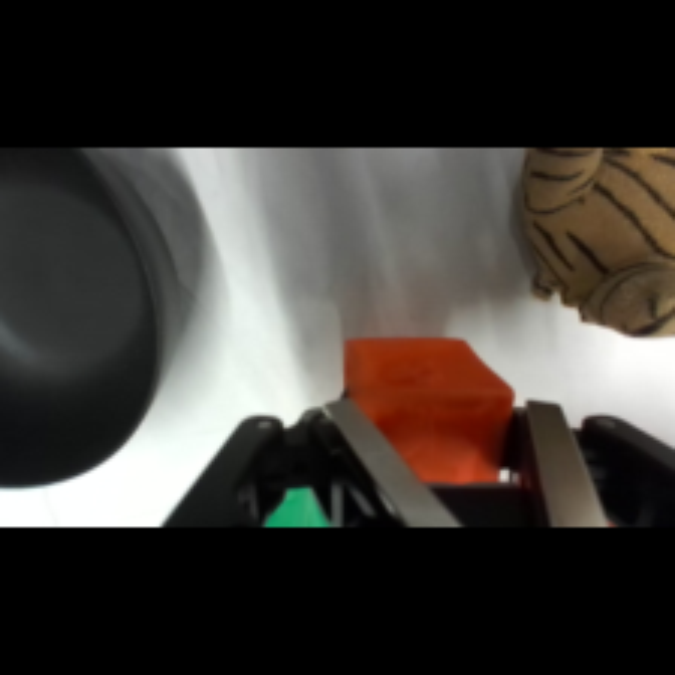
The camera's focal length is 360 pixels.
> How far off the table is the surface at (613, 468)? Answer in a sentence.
The surface at (613, 468) is 10.8 centimetres above the table.
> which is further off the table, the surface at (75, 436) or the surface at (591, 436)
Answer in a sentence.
Of the surface at (75, 436) and the surface at (591, 436), the surface at (591, 436) is higher.
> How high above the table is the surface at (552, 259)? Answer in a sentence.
The surface at (552, 259) is 2.4 centimetres above the table.
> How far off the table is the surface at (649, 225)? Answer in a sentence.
Measured up from the table, the surface at (649, 225) is at 4.6 centimetres.
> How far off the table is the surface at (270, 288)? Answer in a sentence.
Measured up from the table, the surface at (270, 288) is at 0.0 centimetres.
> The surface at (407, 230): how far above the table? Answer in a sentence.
Measured up from the table, the surface at (407, 230) is at 0.0 centimetres.
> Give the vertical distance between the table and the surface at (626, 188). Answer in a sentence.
Measured up from the table, the surface at (626, 188) is at 3.7 centimetres.
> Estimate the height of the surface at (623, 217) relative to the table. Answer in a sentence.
The surface at (623, 217) is 4.1 centimetres above the table.
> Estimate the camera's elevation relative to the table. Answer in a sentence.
The camera is 19.6 centimetres above the table.
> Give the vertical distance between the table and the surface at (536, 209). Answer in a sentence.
The surface at (536, 209) is 2.7 centimetres above the table.
